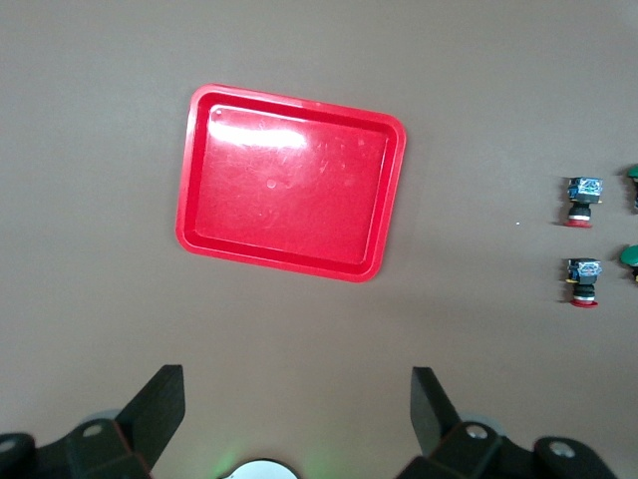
Measure pixel (504, 266) to pixel (453, 339), straight line. I need it in cm. A rough figure will do. Return JSON.
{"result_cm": 15}
which of pixel (500, 447) and pixel (453, 339) does the camera see from farther away
Return JSON.
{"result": "pixel (453, 339)"}
Okay, pixel (26, 94) versus pixel (67, 420): which one's closer to the camera? Return JSON.
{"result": "pixel (26, 94)"}
Estimate the distance between the camera and pixel (522, 87). I need it in cm. A rough figure will do. Return JSON.
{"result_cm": 60}
Please tell me the depth of pixel (504, 266) as seen from the camera. I need it in cm. A rough figure will do. Return JSON.
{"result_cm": 65}
how about pixel (236, 287), is it farther than 31 cm from the camera
Return JSON.
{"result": true}
Could you work out the distance between pixel (522, 87) and pixel (236, 287), in cm? A rough figure will do. Return JSON.
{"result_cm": 56}
